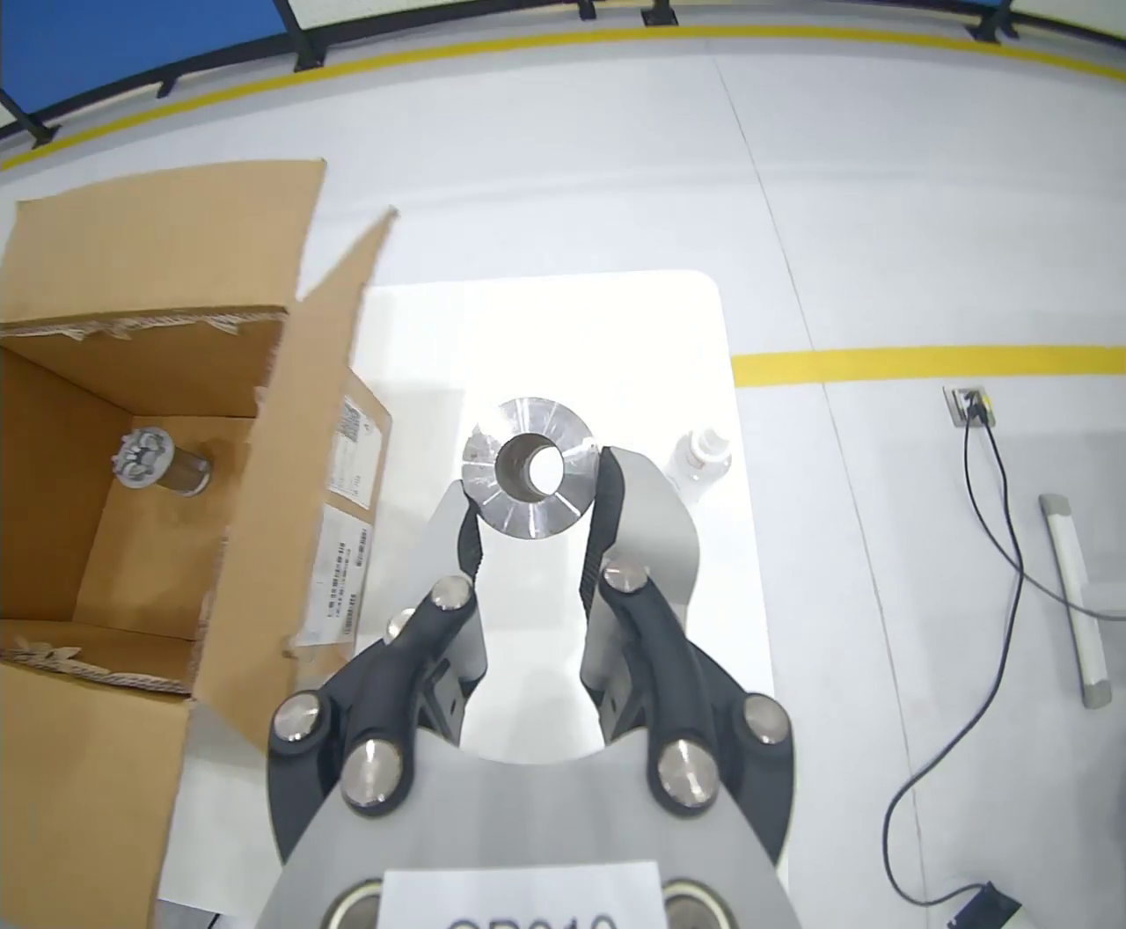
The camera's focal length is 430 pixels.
Q1. Any idea how wide the round metal disc at [502, 446] is? Report lengths in mm.
A1. about 36 millimeters

